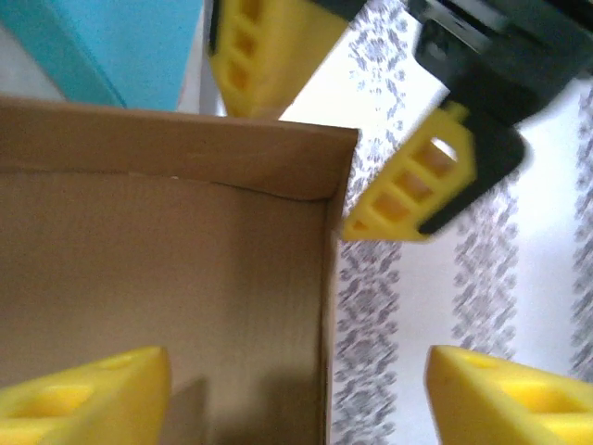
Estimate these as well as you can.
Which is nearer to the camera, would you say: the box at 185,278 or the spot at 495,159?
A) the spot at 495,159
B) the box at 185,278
A)
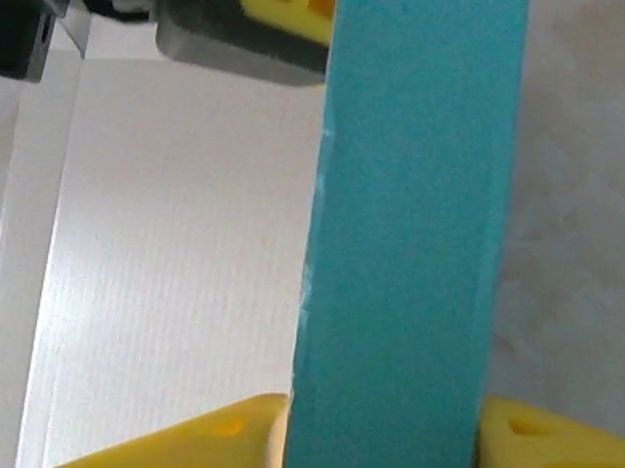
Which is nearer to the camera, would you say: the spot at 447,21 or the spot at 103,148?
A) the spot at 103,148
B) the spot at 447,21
B)
